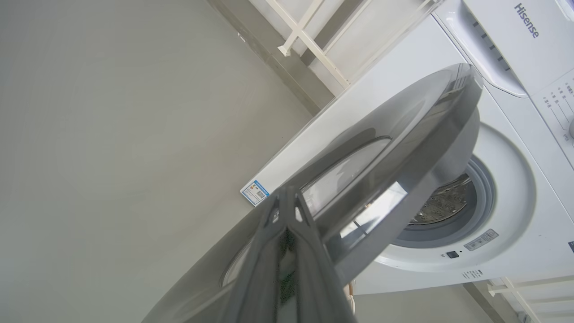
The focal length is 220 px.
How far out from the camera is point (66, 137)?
1.789 feet

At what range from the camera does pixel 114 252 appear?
20.23 inches

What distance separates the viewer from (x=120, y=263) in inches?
20.18

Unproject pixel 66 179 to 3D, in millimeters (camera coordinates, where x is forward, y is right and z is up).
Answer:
(509, -532, -56)

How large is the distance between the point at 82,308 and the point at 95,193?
0.255 m

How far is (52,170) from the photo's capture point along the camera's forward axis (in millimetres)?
497

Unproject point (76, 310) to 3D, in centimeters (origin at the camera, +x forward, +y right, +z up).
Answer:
(42.2, -43.3, -31.6)

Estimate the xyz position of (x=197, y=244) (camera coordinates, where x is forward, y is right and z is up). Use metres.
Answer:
(0.645, -0.263, -0.261)

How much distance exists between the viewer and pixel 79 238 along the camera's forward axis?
1.575ft

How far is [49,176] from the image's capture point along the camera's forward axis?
0.489 meters

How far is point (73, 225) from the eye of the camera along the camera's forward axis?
1.583 feet

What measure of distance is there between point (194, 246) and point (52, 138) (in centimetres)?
45.6

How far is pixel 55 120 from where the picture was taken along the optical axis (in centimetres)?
54.5

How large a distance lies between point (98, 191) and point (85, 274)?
0.633 feet

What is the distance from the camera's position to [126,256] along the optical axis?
526mm

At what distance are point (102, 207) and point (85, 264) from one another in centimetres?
13.2
